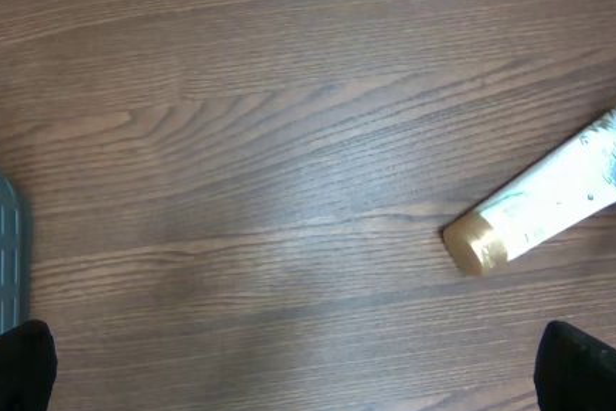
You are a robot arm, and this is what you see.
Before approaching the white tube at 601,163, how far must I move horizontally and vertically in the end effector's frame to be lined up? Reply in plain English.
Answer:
It's 267 mm right and 82 mm down in the gripper's frame.
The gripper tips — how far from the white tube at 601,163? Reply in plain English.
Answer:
Close to 400 mm.
